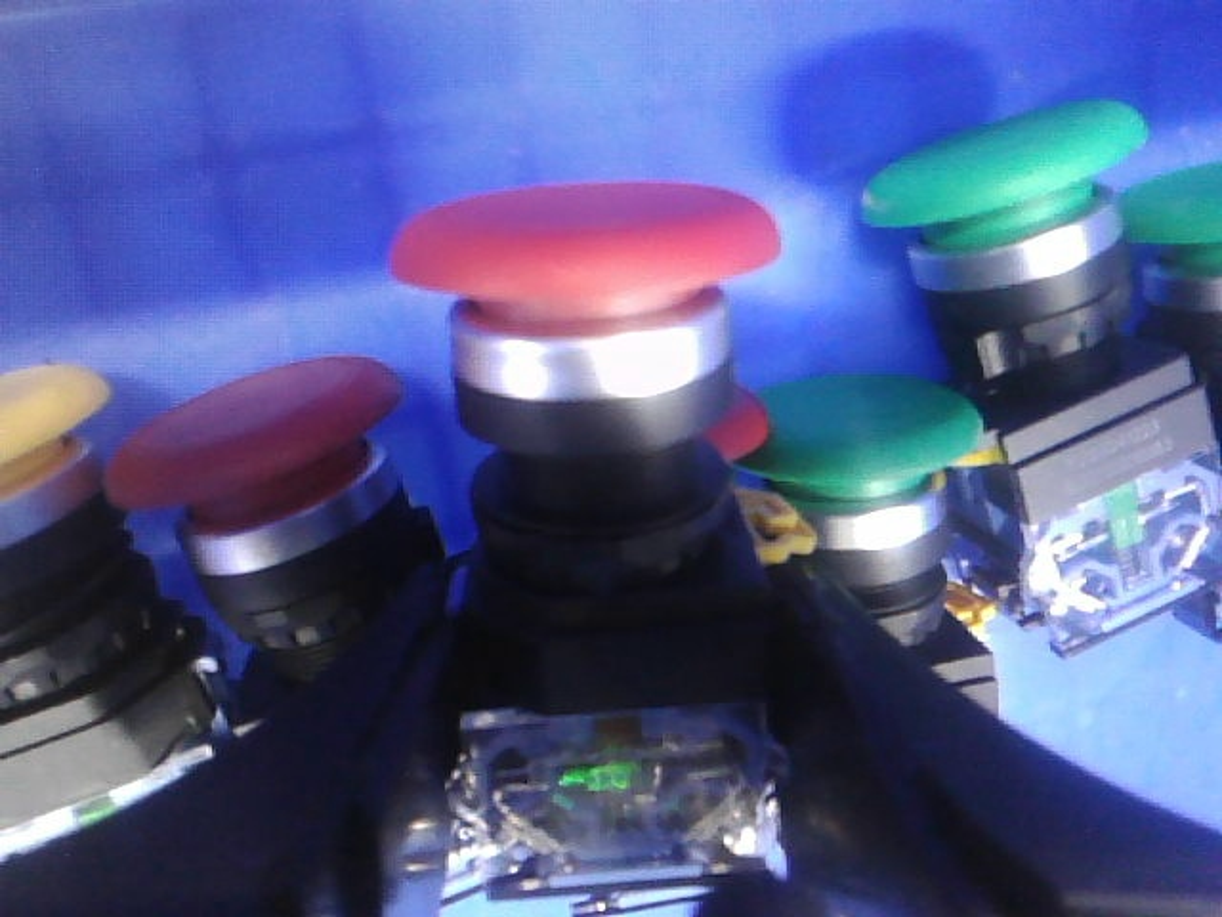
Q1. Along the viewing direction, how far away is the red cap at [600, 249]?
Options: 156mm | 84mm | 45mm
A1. 84mm

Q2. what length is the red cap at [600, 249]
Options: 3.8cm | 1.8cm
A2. 3.8cm

